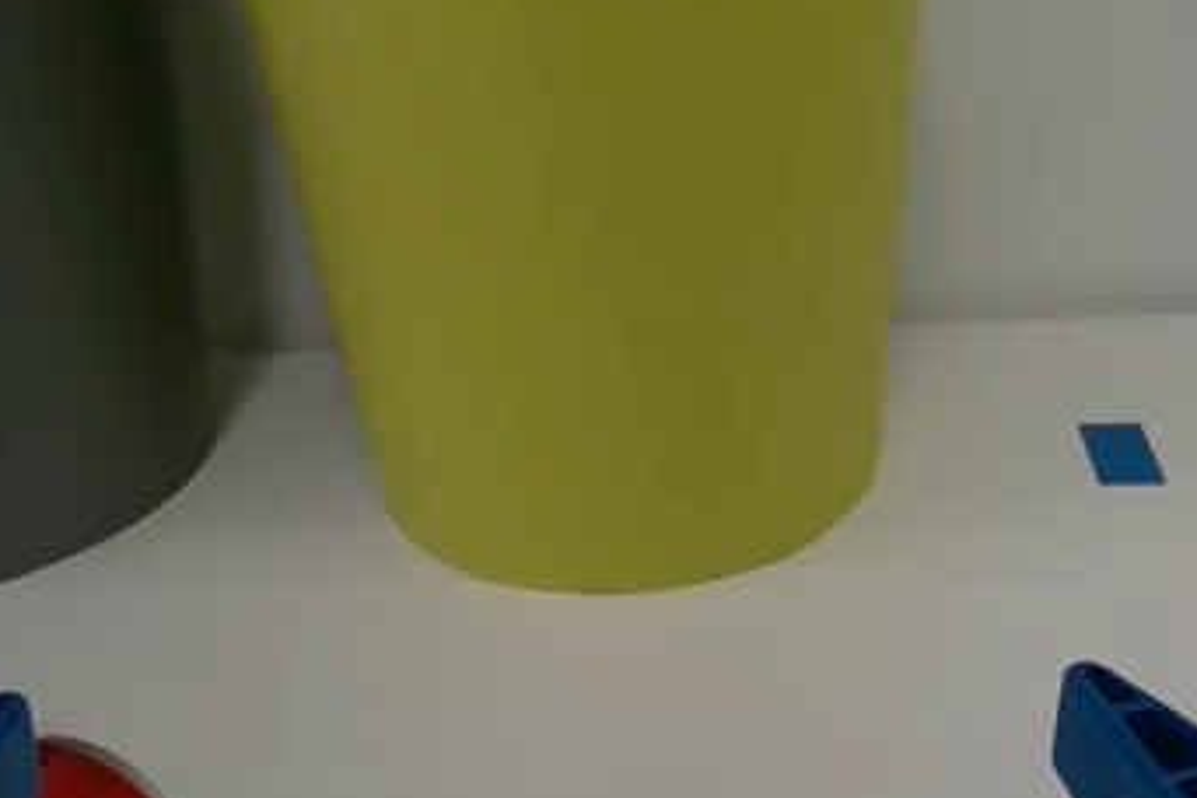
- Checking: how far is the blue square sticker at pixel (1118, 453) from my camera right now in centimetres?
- 41.6 cm.
